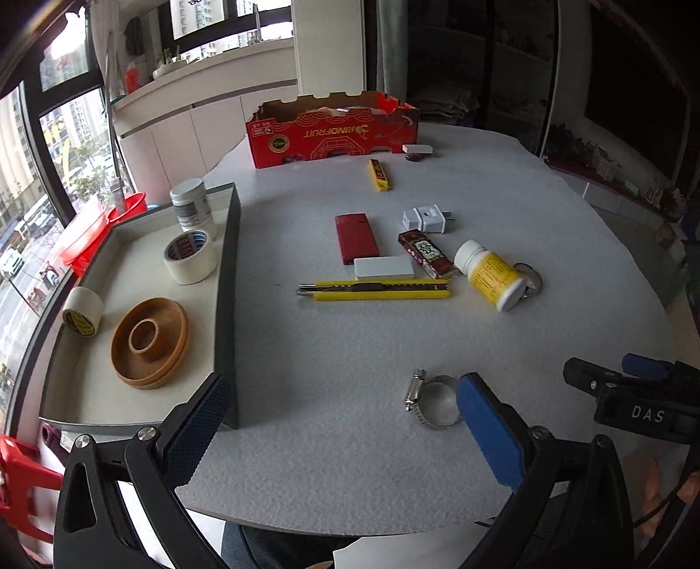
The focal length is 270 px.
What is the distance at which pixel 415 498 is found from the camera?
0.124 meters

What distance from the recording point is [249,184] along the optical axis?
15.16 inches

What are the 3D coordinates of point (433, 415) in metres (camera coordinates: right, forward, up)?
(0.060, 0.159, -0.077)

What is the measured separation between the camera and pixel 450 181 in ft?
1.189

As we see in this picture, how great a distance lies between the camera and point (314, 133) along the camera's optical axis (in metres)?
0.391

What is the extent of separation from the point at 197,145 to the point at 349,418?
1489 millimetres

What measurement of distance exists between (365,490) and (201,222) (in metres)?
0.295

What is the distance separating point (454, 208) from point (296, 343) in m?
0.260

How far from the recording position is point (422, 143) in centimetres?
47.6

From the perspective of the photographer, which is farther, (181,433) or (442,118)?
(442,118)

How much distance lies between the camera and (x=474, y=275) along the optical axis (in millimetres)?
215

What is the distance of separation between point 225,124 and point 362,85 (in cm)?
68.3

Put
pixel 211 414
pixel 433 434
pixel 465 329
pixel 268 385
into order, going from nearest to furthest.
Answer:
pixel 211 414
pixel 433 434
pixel 268 385
pixel 465 329

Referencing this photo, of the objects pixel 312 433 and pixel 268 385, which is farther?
pixel 268 385

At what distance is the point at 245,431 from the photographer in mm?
156

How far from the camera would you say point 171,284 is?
24.1 centimetres

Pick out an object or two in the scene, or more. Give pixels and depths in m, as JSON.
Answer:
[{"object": "red cardboard box", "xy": [333, 129], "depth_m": 0.391}, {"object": "grey tray", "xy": [228, 280], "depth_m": 0.217}, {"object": "plug adapter", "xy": [427, 220], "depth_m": 0.273}, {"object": "yellow bottle", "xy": [492, 276], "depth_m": 0.201}, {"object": "yellow utility knife", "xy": [374, 291], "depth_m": 0.220}, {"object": "small yellow knife", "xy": [379, 175], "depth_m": 0.354}]

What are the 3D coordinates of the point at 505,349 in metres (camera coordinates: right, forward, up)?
(0.130, 0.185, -0.041)
